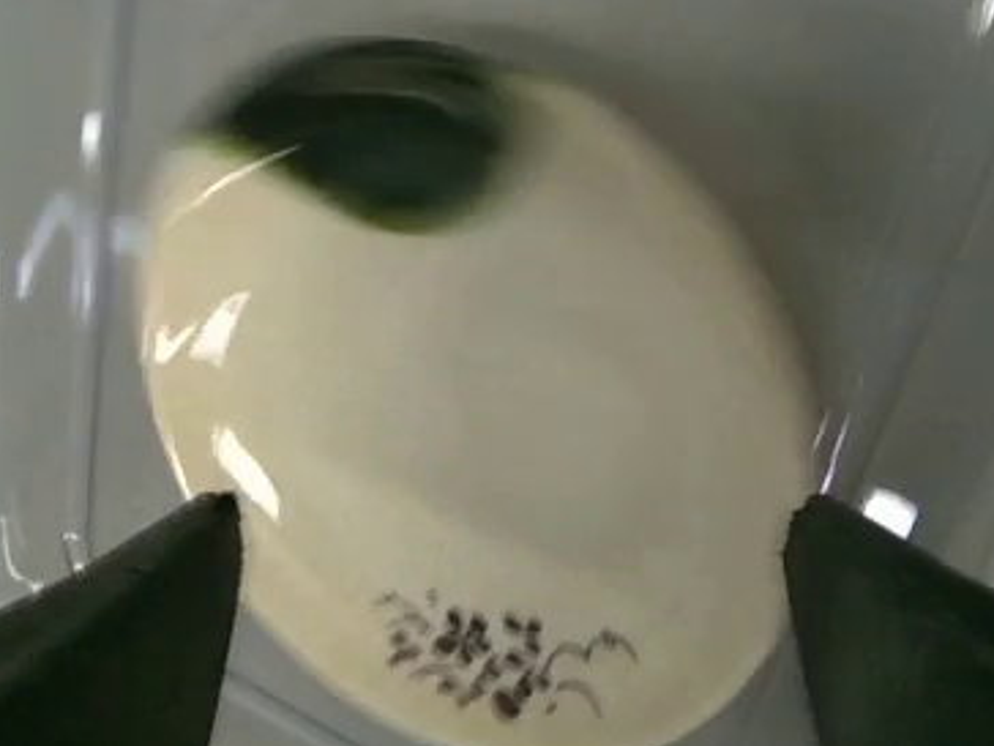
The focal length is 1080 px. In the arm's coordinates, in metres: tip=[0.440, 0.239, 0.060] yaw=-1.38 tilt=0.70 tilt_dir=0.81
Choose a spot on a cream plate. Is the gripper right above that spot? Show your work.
Cream plate: pixel (588, 318)
Going straight down, the gripper lands at: (636, 404)
Offset right in the image ≈ -0.009 m
Offset up in the image ≈ 0.015 m
Image right, in the arm's axes = (cos(yaw), sin(yaw)) = (cos(-1.38), sin(-1.38)) = (0.190, -0.982)
Image up, in the arm's axes = (-sin(yaw), cos(yaw)) = (0.982, 0.190)
Move = offset right × image right + offset up × image up = -0.009 × (0.190, -0.982) + 0.015 × (0.982, 0.190) = (0.013, 0.012) m
Target = tip + move = (0.440, 0.239) + (0.013, 0.012) = (0.453, 0.251) m
Length of the move = √(0.013² + 0.012²) = 0.018 m
Lined up (within 0.02 m)? 0.018 < 0.02, so yes
